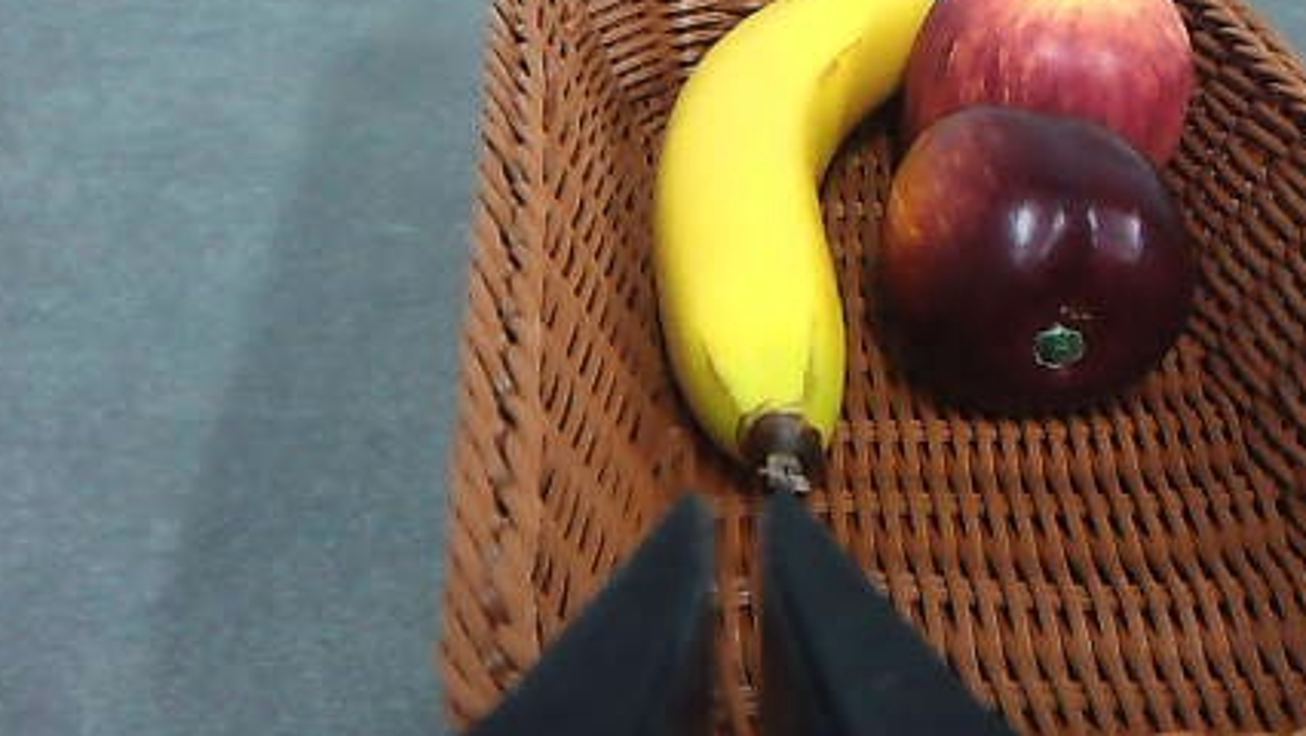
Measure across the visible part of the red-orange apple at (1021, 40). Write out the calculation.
Physical size: about 6.6 cm
Opposite edges: (920, 29), (1194, 60)
Size in pixels = sqrt((1194 - 920)^2 + (60 - 29)^2) = 276 px
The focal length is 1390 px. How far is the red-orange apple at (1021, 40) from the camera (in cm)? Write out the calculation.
Distance = focal length * physical size / size in pixels = 1390 * 6.6 / 276 = 33.2 cm
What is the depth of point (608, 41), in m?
0.39
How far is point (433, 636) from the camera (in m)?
0.25
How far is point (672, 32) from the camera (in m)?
0.40
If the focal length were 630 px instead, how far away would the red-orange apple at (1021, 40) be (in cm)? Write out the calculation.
Distance = focal length * physical size / size in pixels = 630 * 6.6 / 276 = 15.1 cm
